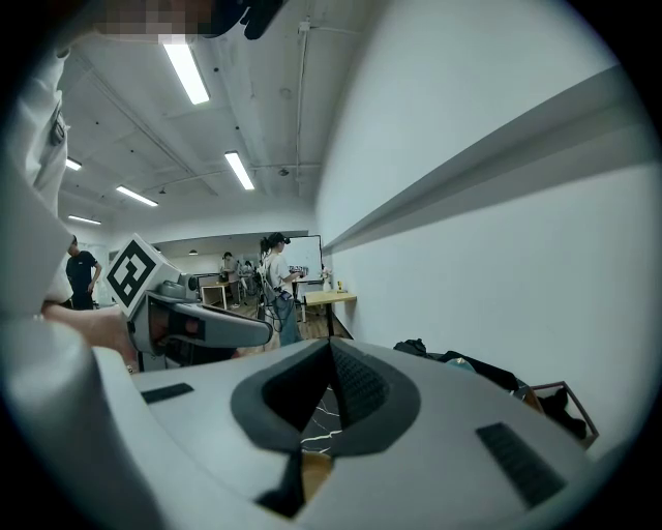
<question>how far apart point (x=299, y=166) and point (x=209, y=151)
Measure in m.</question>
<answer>Roughly 1.657 m.</answer>
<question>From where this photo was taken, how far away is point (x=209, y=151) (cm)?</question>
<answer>Roughly 190.6 cm.</answer>
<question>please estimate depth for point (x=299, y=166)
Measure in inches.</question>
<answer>Roughly 106.6 in.</answer>
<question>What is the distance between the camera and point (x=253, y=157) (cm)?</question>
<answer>Roughly 234.8 cm.</answer>
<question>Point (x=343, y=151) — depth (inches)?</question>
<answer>Roughly 57.4 in.</answer>
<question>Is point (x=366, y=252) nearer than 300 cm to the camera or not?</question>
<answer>Yes.</answer>
